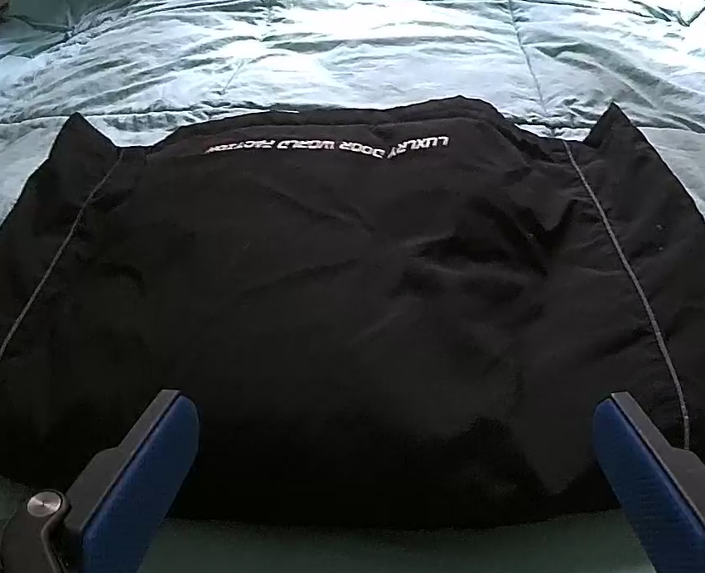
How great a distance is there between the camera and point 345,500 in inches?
8.49

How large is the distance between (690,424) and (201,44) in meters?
0.733

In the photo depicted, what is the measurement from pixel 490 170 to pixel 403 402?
0.170m

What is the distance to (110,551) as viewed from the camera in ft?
0.245

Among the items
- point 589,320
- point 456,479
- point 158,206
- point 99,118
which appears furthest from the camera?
point 99,118

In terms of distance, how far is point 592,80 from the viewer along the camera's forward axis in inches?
20.64

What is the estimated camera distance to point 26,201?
35.9cm

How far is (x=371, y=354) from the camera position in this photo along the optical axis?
0.238 meters

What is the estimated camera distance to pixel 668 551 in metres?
0.070

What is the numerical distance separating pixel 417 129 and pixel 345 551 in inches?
10.84

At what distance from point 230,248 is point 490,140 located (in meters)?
0.189

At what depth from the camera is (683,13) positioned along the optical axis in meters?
0.612

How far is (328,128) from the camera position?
35.9cm

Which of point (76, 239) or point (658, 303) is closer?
point (658, 303)

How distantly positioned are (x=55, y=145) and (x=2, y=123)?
377 millimetres

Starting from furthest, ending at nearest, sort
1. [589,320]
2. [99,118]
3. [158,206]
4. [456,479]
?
1. [99,118]
2. [158,206]
3. [589,320]
4. [456,479]

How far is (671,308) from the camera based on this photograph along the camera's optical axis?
24.4cm

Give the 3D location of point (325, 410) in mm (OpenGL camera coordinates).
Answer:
(-12, -55, -221)

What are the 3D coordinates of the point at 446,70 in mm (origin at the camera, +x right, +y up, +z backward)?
(110, 260, -566)

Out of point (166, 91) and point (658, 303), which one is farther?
point (166, 91)

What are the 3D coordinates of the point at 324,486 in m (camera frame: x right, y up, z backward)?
(-0.014, -0.089, -0.216)

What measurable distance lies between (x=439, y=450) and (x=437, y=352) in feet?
0.165

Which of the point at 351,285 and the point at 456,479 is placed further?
the point at 351,285
